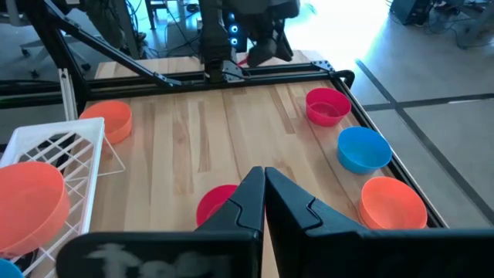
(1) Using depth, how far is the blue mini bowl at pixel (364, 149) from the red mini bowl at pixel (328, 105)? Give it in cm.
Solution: 16.9 cm
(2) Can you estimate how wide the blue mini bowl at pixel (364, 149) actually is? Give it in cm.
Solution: 11.9 cm
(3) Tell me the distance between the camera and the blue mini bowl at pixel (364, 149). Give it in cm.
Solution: 60.3 cm
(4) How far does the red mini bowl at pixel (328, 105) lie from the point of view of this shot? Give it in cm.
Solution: 71.0 cm
